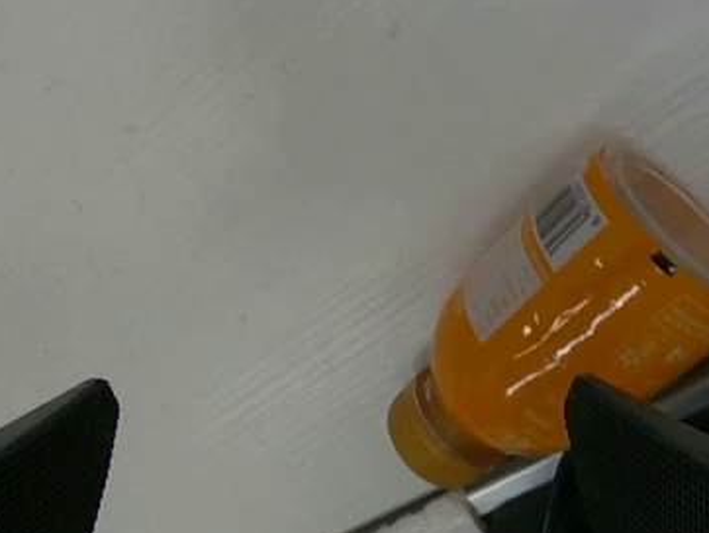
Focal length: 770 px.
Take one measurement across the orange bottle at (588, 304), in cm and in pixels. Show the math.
Actual span ≈ 12.1 cm
Edges: (408, 463), (699, 207)
Span in the image = √((699 - 408)² + (463 - 207)²) = 388 px
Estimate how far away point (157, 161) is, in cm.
28.8
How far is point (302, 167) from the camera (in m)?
0.275
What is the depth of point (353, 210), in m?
0.275
